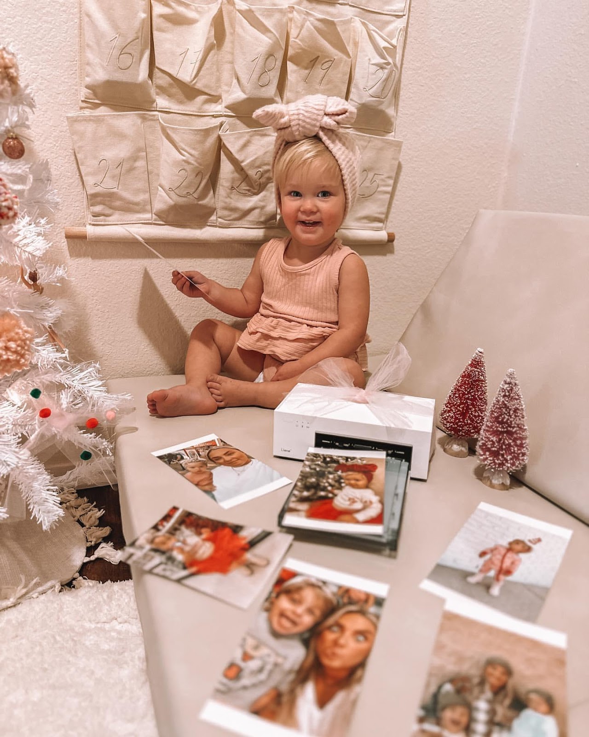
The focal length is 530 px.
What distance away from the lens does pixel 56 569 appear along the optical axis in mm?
1060

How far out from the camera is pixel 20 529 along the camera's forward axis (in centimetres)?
112

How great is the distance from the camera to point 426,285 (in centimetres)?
158

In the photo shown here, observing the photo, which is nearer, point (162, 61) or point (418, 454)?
point (418, 454)

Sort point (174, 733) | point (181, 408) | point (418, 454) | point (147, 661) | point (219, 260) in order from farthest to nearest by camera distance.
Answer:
1. point (219, 260)
2. point (181, 408)
3. point (418, 454)
4. point (147, 661)
5. point (174, 733)

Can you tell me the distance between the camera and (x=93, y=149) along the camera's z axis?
1.13 meters

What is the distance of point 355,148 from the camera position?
3.78ft

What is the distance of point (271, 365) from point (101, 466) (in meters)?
0.48

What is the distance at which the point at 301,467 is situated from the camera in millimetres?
920

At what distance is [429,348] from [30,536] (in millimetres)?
942

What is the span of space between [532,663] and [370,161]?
1164mm

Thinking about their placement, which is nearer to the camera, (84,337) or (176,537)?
(176,537)

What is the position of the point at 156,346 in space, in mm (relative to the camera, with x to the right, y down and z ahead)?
(-354, -57, 1360)

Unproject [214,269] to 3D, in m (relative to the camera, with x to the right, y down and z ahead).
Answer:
(-0.20, -0.25, 1.34)

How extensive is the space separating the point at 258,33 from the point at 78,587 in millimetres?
1207

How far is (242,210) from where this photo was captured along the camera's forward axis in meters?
1.29

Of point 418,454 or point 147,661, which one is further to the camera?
point 418,454

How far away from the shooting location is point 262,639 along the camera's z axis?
0.58 meters

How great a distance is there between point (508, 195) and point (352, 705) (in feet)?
4.74

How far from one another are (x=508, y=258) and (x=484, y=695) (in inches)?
32.3

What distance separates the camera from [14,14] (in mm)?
1023

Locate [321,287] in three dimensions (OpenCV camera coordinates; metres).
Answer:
(0.06, -0.18, 1.20)

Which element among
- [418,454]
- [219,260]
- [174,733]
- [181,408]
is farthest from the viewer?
[219,260]
